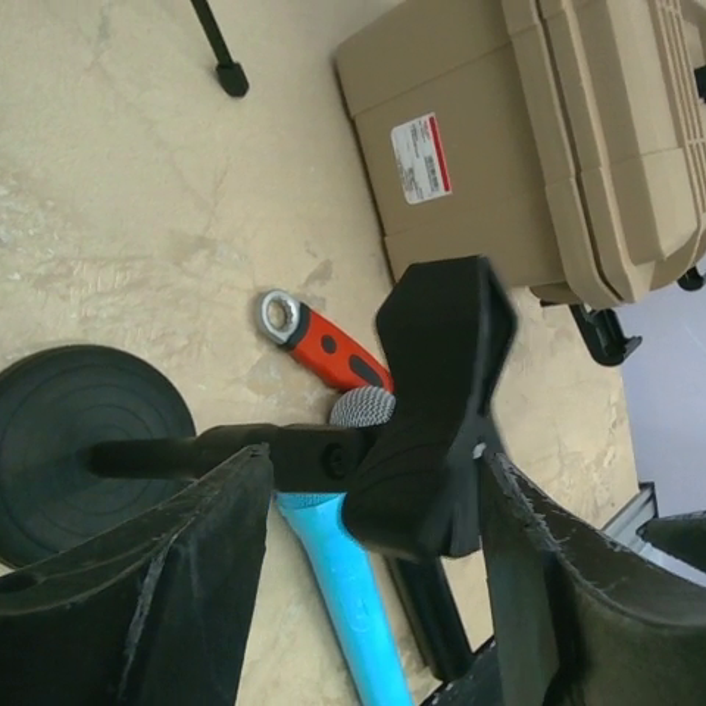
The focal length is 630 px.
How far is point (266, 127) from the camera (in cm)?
41.6
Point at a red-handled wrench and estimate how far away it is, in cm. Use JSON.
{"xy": [324, 349], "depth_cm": 41.5}
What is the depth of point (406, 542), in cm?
14.6
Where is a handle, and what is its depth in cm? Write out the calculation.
Location: (366, 625)
Edges: (327, 607), (377, 585)
Size in the image = sqrt((377 - 327)**2 + (607 - 585)**2) = 55 px
Real size ~ 3.3 cm
Distance = focal length * real size / size in the image = 630 * 3.3 / 55 = 37.8 cm
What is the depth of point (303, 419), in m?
0.41
